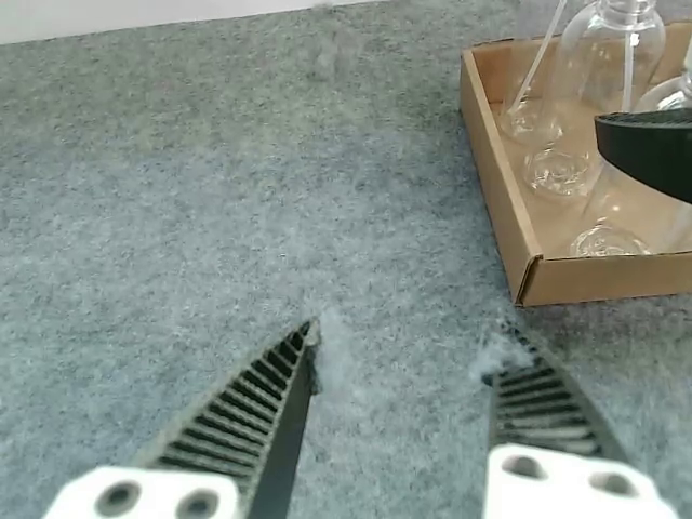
### How far from the camera would you say the box at (503,199) is? A rough figure will do.
228 millimeters

### Of point (681,143) and point (244,67), which one is farther from the camera?
point (244,67)

### what is distance between the box at (503,199) and point (396,98)
A rough figure will do.
132 millimeters

### How far is point (102,242) from point (244,67)? A rough figure will do.
169 millimeters

### Could you work out the distance between point (564,466) and point (145,101)? A rough figure will do.
361 millimeters

### distance point (393,61) and point (681,143)
A rough figure will do.
247 millimeters

### Work out how far point (564,466) is from the camera's viewpoint. A rough figure will do.
76 millimeters

### Need to know the nearer one: point (102,242) or point (393,61).
point (102,242)

